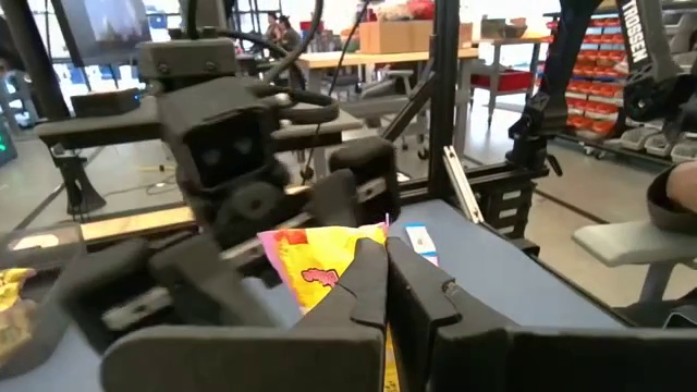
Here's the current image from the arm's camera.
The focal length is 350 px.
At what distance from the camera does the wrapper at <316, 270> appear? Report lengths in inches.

approximately 4 in

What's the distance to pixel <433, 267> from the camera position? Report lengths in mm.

approximately 83 mm

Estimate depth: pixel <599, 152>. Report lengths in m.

approximately 3.32 m

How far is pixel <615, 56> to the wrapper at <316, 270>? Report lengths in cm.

approximately 416 cm

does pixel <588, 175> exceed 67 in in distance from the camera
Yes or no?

yes

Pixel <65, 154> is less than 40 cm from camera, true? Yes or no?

no

